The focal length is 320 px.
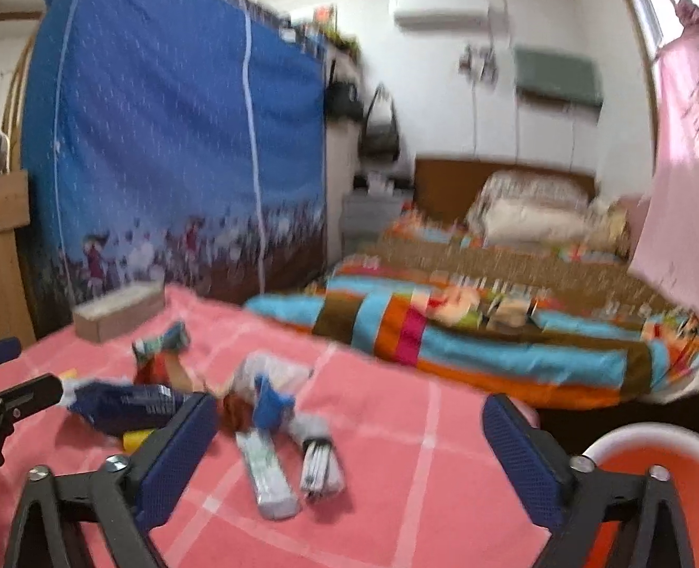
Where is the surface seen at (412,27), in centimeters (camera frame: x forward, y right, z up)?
(203.2, 52.2, 214.2)

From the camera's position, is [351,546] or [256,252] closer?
[351,546]

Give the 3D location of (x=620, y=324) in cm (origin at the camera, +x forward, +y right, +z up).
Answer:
(60.0, 68.3, -8.9)

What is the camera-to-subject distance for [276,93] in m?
1.263

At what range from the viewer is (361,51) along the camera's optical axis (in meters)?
2.244

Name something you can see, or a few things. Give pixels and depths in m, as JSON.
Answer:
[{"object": "blue wrapper", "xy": [129, 406], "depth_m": 0.169}]

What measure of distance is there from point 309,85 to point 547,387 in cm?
174.8

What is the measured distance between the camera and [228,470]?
16.0cm

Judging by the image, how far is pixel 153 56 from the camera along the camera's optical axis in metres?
0.663

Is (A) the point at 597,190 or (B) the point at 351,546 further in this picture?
(A) the point at 597,190

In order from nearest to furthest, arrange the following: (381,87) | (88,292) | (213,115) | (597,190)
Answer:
(88,292)
(213,115)
(597,190)
(381,87)

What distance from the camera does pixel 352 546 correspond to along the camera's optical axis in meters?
0.124

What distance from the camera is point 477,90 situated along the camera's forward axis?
79.98 inches

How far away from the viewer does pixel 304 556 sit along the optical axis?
0.116 metres

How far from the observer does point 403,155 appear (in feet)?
7.867

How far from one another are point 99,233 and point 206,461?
780mm

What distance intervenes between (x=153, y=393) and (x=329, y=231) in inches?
75.84

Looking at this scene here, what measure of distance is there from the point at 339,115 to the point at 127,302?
5.881 feet
